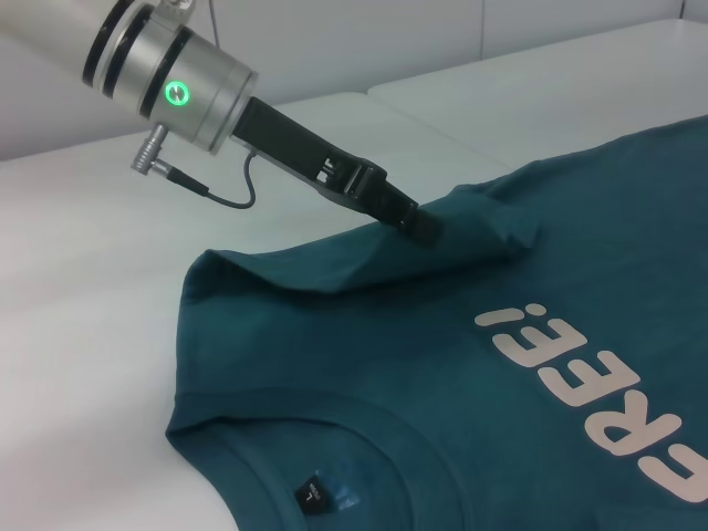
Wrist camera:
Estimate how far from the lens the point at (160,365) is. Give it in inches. 17 inches
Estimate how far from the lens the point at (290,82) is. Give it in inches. 35 inches
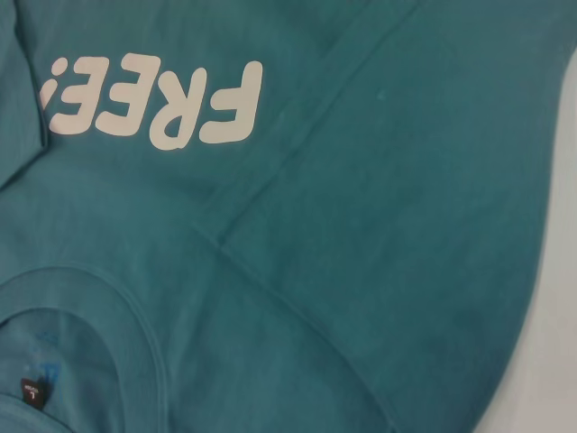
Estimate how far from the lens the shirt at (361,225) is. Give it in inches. 10 inches
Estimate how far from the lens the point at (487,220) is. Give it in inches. 9 inches
